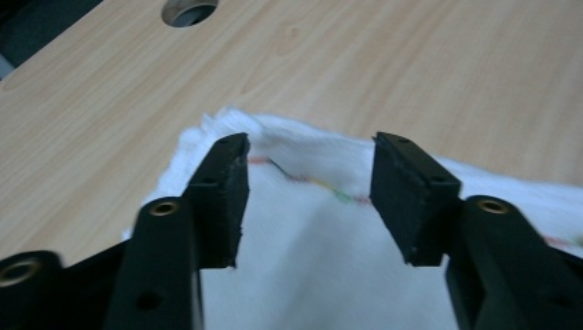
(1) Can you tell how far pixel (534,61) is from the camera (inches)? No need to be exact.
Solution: 7 in
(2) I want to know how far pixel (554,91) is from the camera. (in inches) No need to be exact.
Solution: 7 in
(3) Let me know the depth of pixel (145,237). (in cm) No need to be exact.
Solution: 6 cm
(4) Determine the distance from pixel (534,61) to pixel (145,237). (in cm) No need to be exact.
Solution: 23 cm
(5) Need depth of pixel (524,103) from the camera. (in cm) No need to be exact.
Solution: 17 cm
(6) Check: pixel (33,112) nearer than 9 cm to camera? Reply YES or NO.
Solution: NO
